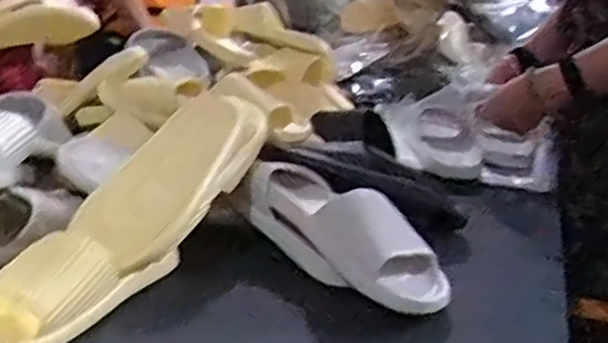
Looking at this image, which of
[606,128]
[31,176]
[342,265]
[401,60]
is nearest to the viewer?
[342,265]

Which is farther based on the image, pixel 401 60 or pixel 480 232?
pixel 401 60

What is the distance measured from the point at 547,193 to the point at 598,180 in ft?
0.265

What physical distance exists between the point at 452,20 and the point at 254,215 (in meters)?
0.968

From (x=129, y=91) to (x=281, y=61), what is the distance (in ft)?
1.584

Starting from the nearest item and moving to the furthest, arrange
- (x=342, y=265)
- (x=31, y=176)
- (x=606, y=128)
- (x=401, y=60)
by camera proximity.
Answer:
(x=342, y=265) → (x=31, y=176) → (x=606, y=128) → (x=401, y=60)

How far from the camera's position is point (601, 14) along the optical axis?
1.297 meters

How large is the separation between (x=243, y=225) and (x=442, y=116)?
564mm

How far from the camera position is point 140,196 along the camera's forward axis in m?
0.711

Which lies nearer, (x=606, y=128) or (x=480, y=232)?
(x=480, y=232)

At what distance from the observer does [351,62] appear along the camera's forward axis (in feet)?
5.056

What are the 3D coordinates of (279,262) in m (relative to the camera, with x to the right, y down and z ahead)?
(-0.026, 0.097, 0.768)

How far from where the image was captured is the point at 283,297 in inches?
28.89

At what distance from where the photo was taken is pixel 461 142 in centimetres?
127.0

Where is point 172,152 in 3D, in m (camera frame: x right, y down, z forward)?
(-0.133, -0.019, 0.726)

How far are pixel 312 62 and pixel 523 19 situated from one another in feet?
2.121

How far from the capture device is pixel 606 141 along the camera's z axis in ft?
3.633

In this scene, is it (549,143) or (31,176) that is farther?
(549,143)

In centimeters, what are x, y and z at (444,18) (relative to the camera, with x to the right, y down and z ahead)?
(30.9, -33.6, 158.1)

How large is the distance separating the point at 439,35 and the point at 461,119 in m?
0.360

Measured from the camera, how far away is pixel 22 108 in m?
0.822

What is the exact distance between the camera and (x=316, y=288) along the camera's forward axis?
74.0cm

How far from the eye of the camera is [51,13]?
3.261 ft
